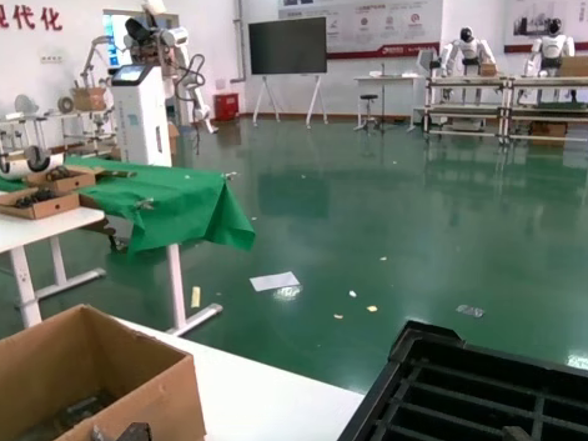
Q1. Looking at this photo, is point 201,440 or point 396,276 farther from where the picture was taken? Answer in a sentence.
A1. In terms of distance to the camera, between point 201,440 and point 396,276 the larger belongs to point 396,276.

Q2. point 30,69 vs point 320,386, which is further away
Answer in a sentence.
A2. Given point 30,69 and point 320,386, the farther one from the lens is point 30,69.

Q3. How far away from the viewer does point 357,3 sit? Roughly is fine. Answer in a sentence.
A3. Point 357,3 is at a depth of 6.9 meters.

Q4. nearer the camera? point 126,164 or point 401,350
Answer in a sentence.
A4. Between point 126,164 and point 401,350, the one that comes first in depth is point 401,350.

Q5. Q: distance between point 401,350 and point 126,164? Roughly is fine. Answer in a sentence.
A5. The Euclidean distance from point 401,350 to point 126,164 measures 2.1 meters.

